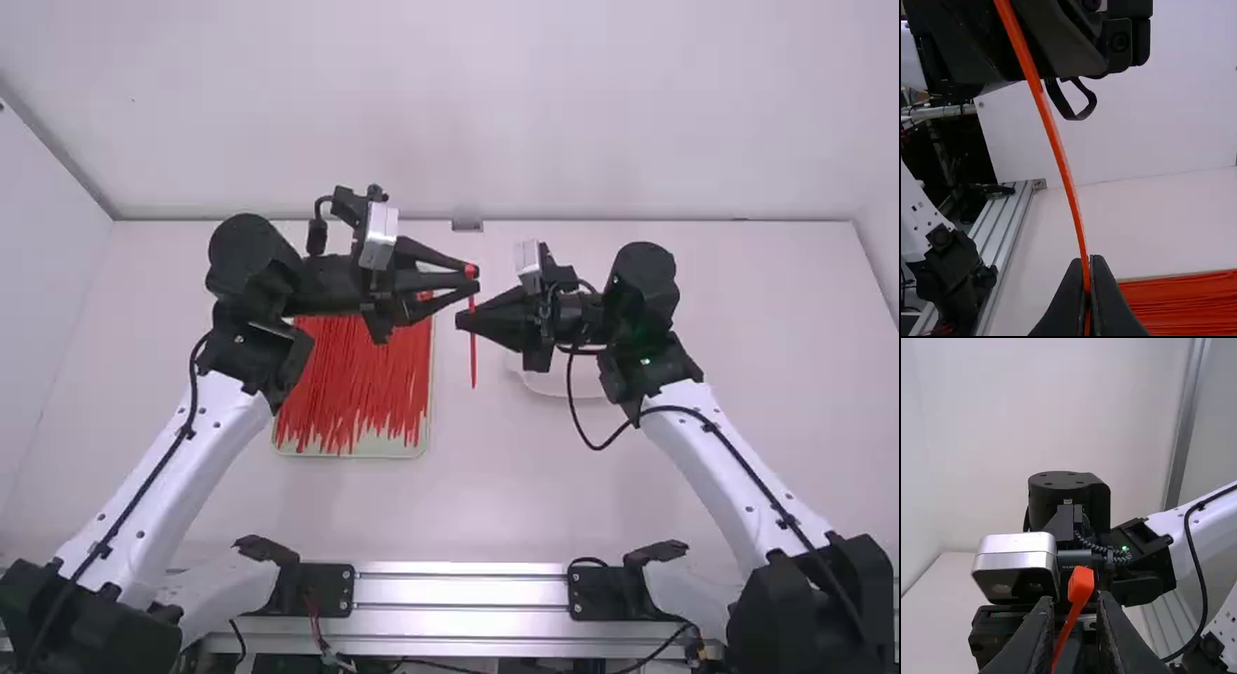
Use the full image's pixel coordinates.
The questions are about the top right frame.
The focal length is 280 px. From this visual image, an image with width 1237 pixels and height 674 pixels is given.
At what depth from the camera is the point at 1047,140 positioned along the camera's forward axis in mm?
836

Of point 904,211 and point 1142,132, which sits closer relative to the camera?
point 904,211

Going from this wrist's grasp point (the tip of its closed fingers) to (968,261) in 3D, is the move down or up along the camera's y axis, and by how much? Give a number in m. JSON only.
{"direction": "down", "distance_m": 0.108}

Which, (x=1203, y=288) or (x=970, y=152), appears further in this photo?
(x=970, y=152)

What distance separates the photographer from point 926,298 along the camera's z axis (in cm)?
41.0

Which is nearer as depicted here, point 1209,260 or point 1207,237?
point 1209,260

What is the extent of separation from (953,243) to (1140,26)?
1.316 ft

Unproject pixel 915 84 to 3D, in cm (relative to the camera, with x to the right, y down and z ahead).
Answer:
(-12.8, -7.0, 23.7)

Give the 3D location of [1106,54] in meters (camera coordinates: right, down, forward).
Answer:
(0.015, -0.045, 0.107)

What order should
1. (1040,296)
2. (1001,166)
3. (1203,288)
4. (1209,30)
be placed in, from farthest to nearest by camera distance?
(1001,166), (1209,30), (1040,296), (1203,288)

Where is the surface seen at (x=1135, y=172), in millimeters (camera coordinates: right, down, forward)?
(211, 14, 863)

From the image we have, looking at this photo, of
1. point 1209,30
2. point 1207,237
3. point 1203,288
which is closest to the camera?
point 1203,288

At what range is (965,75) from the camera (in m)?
0.09

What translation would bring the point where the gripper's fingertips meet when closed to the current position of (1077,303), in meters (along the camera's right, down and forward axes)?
(-0.005, -0.005, -0.031)

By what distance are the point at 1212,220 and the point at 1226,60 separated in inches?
17.17

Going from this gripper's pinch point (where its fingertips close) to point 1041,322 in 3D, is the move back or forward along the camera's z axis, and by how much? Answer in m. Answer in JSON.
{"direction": "back", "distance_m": 0.038}

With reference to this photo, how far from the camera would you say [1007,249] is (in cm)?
61.5

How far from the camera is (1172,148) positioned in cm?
82.5

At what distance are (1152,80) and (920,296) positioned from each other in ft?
2.33

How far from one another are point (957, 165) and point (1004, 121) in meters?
1.33

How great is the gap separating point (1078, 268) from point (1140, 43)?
0.334ft

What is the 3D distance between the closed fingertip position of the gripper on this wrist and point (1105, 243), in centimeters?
55.7

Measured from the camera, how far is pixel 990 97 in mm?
789

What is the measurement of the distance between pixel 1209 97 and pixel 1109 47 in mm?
774

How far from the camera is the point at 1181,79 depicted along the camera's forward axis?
2.439ft

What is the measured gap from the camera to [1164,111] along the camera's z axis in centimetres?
78.2

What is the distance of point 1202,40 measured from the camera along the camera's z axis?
2.296ft
